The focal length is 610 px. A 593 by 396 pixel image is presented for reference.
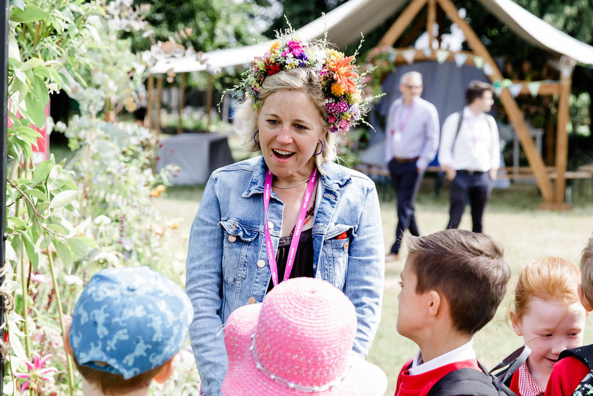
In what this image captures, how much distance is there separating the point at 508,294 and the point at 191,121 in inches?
1205

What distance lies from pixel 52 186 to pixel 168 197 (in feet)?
30.6

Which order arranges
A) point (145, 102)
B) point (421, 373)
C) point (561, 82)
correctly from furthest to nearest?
point (145, 102) > point (561, 82) > point (421, 373)

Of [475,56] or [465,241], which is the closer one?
[465,241]

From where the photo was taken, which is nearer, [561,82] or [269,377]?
[269,377]

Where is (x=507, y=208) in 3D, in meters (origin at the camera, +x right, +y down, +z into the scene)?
(3.69, 0.18, 10.78)

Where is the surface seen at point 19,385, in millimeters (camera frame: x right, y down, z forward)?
(-931, 632, 2070)

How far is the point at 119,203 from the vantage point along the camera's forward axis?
11.9 ft

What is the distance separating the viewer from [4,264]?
1.48m

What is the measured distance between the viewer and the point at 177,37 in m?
3.96

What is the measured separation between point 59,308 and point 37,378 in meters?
0.32

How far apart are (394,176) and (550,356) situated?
16.9 feet

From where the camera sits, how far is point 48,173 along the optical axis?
167 centimetres

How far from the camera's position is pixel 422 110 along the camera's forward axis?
7141 millimetres

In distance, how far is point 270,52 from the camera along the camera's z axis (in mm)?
2029

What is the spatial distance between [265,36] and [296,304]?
19.0m

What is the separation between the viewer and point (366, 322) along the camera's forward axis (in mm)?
1890

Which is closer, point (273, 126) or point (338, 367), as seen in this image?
point (338, 367)

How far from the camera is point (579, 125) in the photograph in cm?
2348

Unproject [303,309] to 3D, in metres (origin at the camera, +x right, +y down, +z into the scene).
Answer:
(0.02, 0.24, 1.31)

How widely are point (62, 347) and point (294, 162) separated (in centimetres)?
147

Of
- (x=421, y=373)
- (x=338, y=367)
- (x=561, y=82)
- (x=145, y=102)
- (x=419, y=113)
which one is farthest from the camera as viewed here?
(x=145, y=102)

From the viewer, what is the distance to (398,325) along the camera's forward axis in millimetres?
1670
